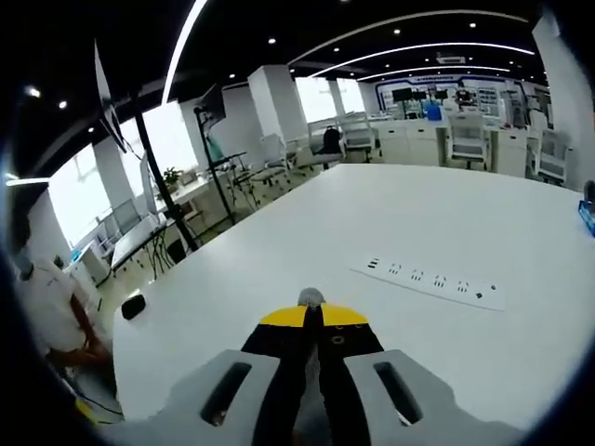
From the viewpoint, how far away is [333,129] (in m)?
2.47

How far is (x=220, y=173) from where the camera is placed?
7.010ft

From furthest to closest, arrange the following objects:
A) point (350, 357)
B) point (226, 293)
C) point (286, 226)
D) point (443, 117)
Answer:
point (443, 117)
point (286, 226)
point (226, 293)
point (350, 357)

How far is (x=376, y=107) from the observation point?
5.68m

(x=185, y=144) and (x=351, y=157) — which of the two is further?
(x=185, y=144)

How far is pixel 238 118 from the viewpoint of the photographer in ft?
14.18

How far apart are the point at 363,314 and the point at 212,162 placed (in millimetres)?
1785

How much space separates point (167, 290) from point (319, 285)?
1.341 ft

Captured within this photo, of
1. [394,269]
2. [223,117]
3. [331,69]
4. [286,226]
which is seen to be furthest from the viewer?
[331,69]

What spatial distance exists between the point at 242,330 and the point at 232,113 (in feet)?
16.86

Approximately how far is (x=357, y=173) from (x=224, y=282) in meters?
0.66

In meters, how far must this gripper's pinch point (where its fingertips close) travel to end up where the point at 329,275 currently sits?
0.22

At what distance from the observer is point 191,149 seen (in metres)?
3.84

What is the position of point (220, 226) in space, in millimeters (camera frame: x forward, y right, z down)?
(2810, -1327, 142)

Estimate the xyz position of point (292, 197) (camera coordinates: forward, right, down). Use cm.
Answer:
(73.8, -5.6, -7.4)

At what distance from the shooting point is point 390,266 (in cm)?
31.6

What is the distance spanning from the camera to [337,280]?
32.6cm

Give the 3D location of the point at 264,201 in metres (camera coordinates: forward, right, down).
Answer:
(3.112, -0.690, -0.255)

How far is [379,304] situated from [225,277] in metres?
0.33

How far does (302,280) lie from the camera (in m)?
0.35

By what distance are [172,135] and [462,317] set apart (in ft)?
16.61

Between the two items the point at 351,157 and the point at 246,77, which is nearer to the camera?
the point at 351,157

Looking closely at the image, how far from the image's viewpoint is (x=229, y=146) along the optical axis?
4319 millimetres

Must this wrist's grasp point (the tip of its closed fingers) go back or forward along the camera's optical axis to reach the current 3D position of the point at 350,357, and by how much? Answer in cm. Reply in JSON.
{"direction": "back", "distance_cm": 7.1}

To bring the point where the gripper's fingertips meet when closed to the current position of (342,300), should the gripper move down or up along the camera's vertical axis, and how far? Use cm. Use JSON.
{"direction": "down", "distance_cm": 7.5}

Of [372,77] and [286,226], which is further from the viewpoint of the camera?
[372,77]

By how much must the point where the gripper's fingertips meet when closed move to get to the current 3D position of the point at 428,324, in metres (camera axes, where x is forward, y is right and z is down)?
(0.069, 0.150, 0.089)
